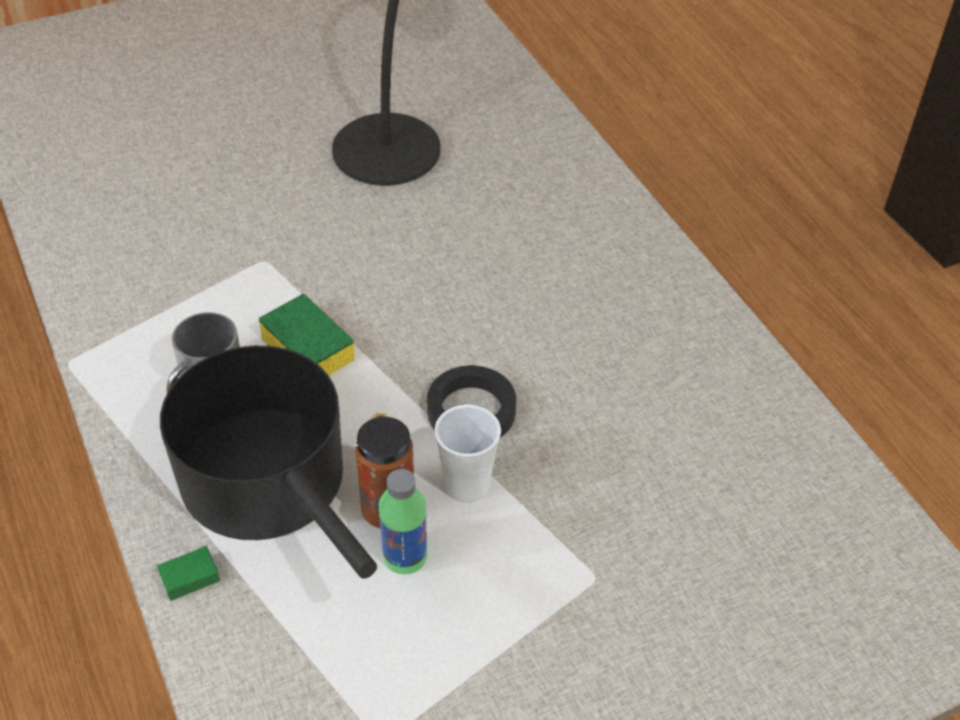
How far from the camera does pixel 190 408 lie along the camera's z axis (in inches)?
58.21

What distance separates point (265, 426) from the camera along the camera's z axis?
60.39 inches

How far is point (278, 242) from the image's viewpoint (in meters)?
1.762

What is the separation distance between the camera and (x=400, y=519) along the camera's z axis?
1.325 m

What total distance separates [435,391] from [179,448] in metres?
0.314

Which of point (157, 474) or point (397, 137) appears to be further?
point (397, 137)

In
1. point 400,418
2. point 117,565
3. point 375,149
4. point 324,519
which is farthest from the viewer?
point 117,565

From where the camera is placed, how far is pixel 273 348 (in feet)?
4.826

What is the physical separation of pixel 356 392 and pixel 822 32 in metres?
2.423

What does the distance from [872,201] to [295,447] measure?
1.973m

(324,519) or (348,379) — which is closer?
(324,519)

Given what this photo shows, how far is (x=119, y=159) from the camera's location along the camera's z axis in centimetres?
187.8

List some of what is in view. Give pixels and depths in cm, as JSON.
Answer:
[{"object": "block", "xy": [188, 573], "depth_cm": 137.2}, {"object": "jar", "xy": [379, 460], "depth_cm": 134.2}]

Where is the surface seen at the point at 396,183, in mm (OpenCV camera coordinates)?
(-123, -259, 1840)

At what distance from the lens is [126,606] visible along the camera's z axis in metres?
2.249

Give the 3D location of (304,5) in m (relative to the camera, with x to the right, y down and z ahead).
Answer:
(-0.303, -0.612, 2.164)

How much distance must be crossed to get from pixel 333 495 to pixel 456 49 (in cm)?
92.6

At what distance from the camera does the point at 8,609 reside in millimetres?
2241
